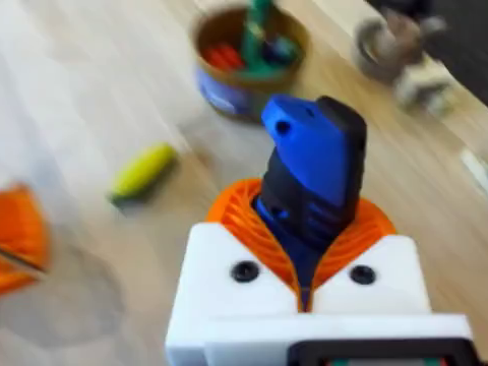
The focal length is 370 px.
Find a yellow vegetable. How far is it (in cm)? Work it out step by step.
Pixel: (145, 169)
Edge pixels: (116, 200), (170, 145)
Size in pixels = √((170 - 116)² + (200 - 145)²) = 77 px
Actual size ≈ 8.5 cm
Depth = focal length · actual size / size in pixels = 370 · 8.5 / 77 = 40.8 cm
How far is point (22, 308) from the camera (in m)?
0.346
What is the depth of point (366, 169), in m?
0.476
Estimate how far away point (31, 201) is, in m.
0.224
